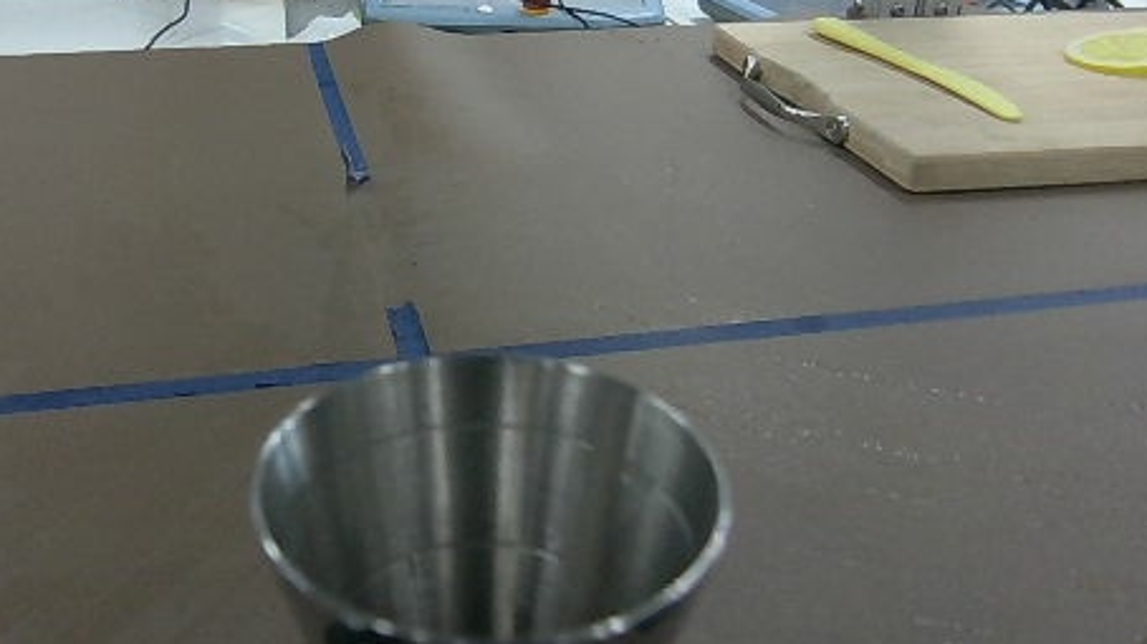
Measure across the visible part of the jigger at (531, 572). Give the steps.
Actual size ~ 4.2 cm
Edges: (276, 572), (711, 572)
Size in the image = 711 - 276 = 435 px
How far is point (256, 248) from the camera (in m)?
0.451
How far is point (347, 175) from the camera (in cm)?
52.3
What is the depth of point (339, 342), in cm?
38.3
